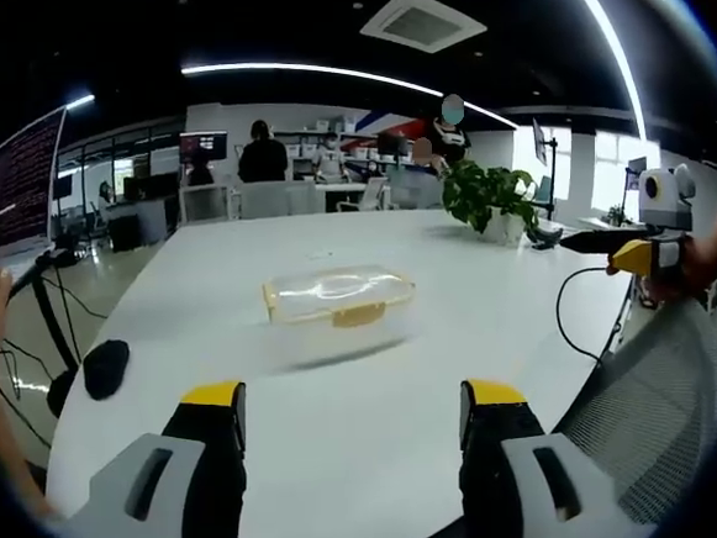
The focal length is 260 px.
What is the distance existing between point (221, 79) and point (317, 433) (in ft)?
18.27

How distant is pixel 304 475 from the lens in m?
0.15

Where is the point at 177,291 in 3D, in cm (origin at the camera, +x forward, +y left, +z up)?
(42.4, 35.8, -4.7)

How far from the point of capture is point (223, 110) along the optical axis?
4.25 metres

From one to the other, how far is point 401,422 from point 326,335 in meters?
0.17

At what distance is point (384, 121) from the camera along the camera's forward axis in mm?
5319

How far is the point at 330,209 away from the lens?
3638 mm

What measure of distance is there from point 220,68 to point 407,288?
4361 mm

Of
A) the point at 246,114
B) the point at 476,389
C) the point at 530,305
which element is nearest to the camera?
the point at 476,389

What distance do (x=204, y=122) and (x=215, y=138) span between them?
2583mm

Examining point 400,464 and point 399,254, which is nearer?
point 400,464

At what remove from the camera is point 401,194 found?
242.2 cm

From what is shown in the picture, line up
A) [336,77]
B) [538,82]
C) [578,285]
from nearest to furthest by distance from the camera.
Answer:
[578,285]
[538,82]
[336,77]

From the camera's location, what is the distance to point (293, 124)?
4.91 meters

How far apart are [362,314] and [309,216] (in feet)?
3.15

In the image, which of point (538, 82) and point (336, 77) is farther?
point (336, 77)

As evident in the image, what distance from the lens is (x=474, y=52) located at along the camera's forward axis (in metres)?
2.30

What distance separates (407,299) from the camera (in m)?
0.31

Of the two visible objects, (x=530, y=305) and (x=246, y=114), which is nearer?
(x=530, y=305)

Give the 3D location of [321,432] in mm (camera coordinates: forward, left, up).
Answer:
(199, 33, -146)

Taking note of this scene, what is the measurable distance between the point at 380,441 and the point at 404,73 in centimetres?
485.6

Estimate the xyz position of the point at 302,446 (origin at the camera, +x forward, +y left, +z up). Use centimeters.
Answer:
(18.3, 4.8, -15.2)

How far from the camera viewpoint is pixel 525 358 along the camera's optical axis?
0.28 m
